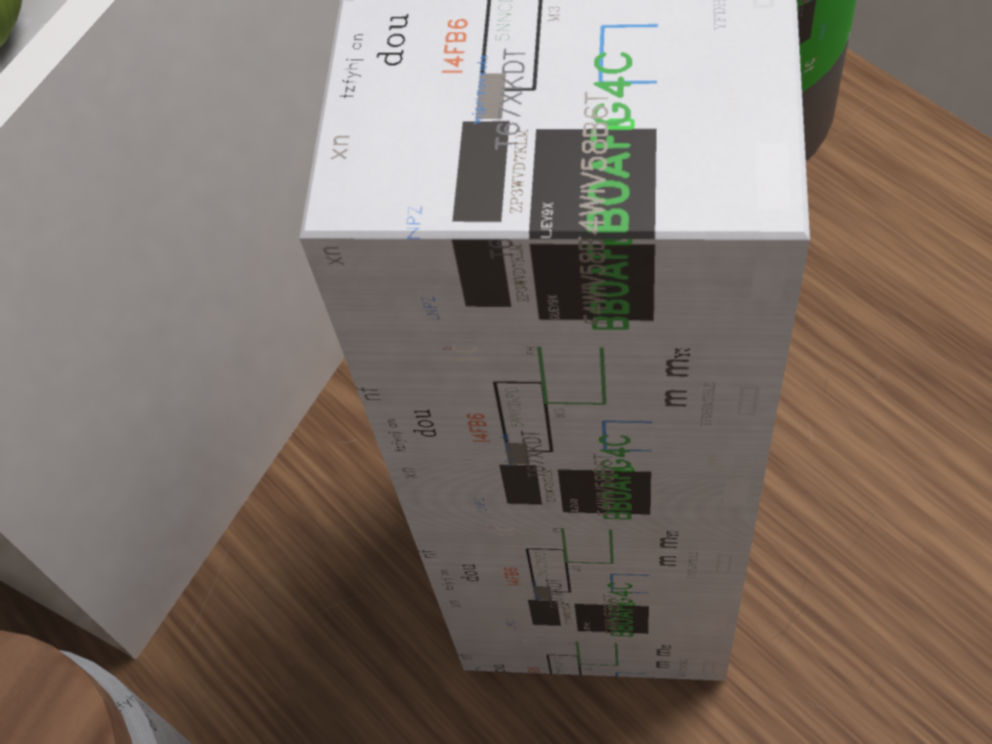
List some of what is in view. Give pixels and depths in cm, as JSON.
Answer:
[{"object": "box", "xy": [568, 306], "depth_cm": 19.6}]

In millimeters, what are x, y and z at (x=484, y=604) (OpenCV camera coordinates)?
(-3, 54, 311)

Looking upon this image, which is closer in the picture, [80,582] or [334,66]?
[334,66]

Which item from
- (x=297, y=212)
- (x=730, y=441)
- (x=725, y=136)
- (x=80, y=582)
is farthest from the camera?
(x=297, y=212)

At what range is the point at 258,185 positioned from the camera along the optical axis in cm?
32.8

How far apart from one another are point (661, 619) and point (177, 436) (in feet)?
0.428

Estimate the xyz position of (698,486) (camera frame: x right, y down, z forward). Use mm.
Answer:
(38, 21, 247)

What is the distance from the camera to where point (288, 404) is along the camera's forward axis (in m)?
0.390

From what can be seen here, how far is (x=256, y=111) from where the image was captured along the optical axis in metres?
0.315

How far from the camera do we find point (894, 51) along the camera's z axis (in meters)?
0.843

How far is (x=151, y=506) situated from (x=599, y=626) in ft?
0.391

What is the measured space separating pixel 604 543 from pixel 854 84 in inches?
9.33

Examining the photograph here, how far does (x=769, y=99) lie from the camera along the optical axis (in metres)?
0.188

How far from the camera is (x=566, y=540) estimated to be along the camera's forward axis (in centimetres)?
27.4

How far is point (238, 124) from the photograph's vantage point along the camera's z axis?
1.018 feet

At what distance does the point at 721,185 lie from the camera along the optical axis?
0.597 ft

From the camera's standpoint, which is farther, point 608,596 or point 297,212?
point 297,212

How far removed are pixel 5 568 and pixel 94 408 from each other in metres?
0.073
